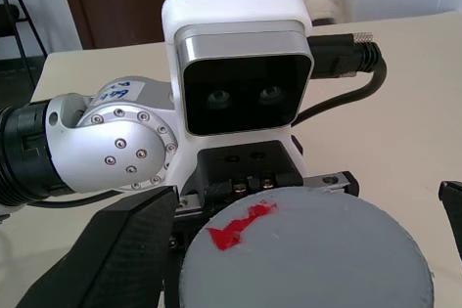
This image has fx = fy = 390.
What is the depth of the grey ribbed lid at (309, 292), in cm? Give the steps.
True span: about 4.6 cm
Endpoints: (181, 292), (432, 292)
Span in the image = 432 - 181 = 251 px
Distance = focal length * true span / span in the image = 390 * 4.6 / 251 = 7.1 cm
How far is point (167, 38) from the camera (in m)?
0.124
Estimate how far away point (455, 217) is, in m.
0.095
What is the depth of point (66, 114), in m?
0.209
